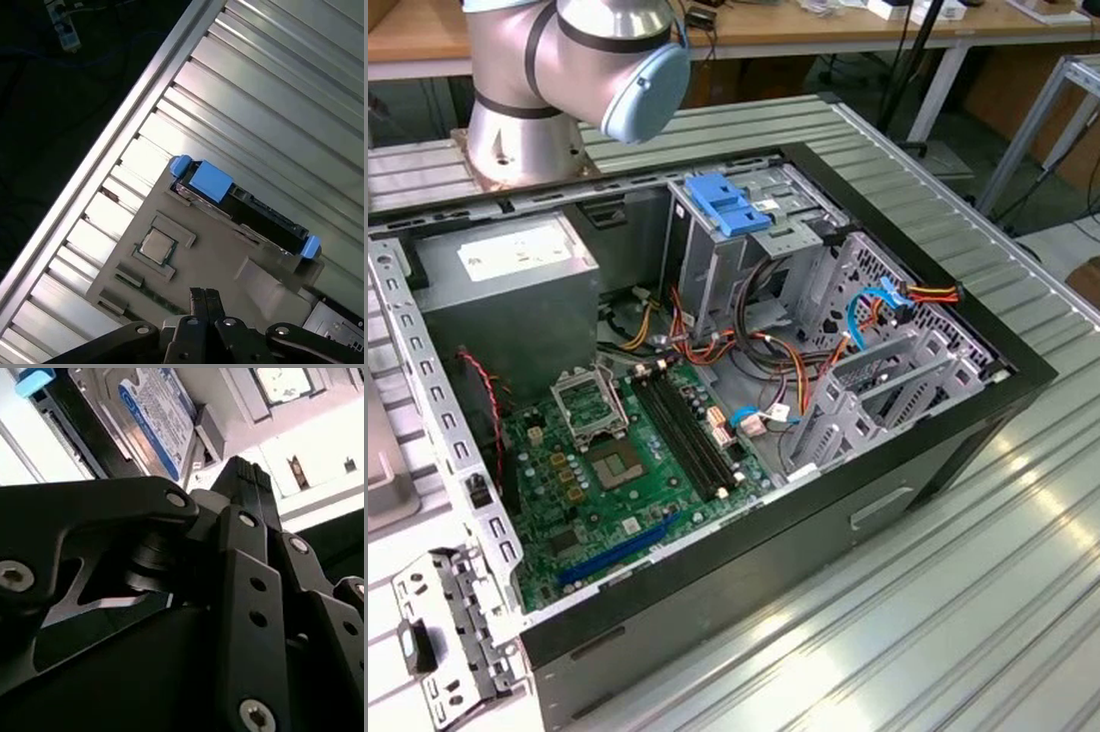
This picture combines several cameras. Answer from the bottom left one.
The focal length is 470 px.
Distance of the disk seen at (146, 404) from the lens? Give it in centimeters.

~25.6 cm.

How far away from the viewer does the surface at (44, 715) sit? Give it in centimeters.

~6.3 cm.

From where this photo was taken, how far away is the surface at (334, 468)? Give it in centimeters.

~37.4 cm.

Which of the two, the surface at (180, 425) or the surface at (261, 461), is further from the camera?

The surface at (261, 461).

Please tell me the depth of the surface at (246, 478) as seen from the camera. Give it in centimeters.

~15.4 cm.

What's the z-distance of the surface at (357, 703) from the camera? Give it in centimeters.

~7.6 cm.

